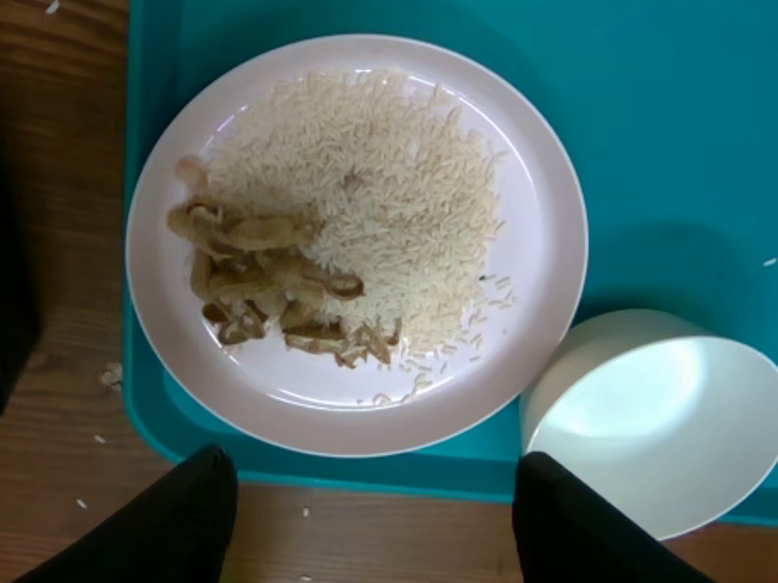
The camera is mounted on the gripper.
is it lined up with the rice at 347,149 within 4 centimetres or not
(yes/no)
Yes.
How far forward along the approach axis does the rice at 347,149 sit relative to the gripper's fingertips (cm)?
14.2 centimetres.
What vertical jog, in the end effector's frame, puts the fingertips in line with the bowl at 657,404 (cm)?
Down 11.3 centimetres.
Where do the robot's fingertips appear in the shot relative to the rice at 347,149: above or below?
Below.
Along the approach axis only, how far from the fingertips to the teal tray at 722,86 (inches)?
6.5 inches.
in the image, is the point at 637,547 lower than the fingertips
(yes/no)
Yes.
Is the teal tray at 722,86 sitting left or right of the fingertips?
Right.
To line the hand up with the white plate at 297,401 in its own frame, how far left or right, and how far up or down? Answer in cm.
Left 3.7 centimetres, then down 9.7 centimetres.
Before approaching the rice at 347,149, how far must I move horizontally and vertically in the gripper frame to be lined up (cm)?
Left 1.1 centimetres, then up 2.3 centimetres.
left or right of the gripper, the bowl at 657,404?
Right.
